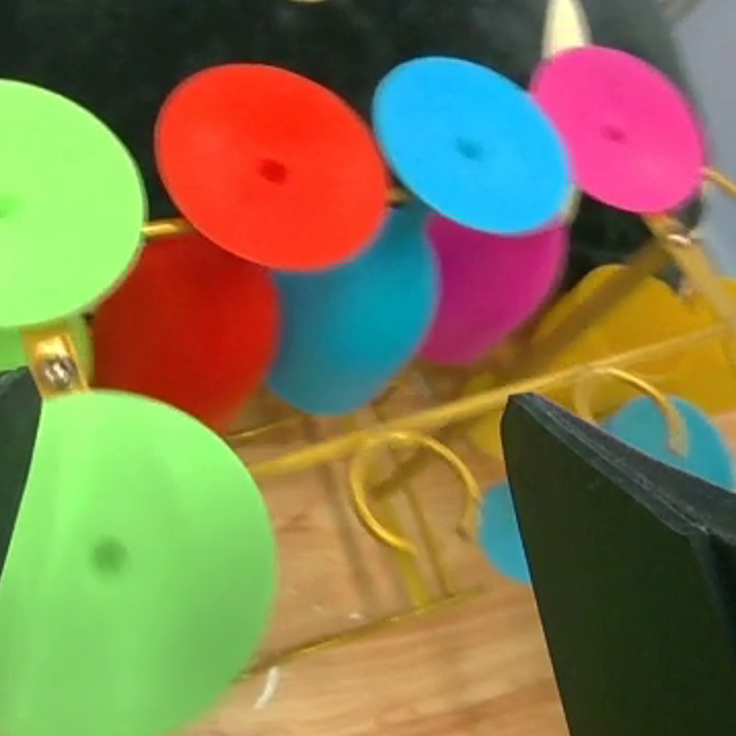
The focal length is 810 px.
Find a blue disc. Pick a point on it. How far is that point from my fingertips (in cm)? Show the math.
Where the fingertips would meet: pixel (267, 403), depth ≈ 14.9 cm
Blue disc: pixel (467, 140), depth ≈ 28.2 cm
Forward = object depth - fingertip depth = 28.2 - 14.9 = 13.3 cm
Right of the fingertips ≈ 7.0 cm
Down from the fingertips ≈ -7.6 cm
Straight-line distance = √(forward² + right² + down²) = √(13.3² + 7.0² + (-7.6)²) = 16.8 cm
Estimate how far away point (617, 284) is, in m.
0.319
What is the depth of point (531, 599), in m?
0.572
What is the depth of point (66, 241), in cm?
21.2
